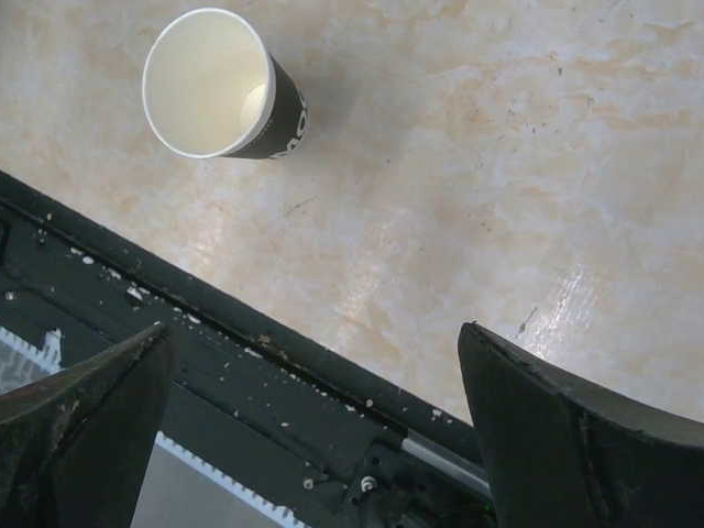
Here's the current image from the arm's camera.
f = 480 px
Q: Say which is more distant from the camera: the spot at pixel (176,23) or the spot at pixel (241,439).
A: The spot at pixel (241,439)
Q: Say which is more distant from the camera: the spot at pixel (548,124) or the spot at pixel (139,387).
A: The spot at pixel (548,124)
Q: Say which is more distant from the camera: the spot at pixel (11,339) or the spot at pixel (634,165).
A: The spot at pixel (11,339)
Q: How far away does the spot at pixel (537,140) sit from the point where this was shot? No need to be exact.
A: 34 cm
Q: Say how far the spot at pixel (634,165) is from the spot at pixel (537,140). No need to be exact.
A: 6 cm
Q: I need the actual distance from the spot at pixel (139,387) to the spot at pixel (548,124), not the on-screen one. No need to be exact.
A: 32 cm
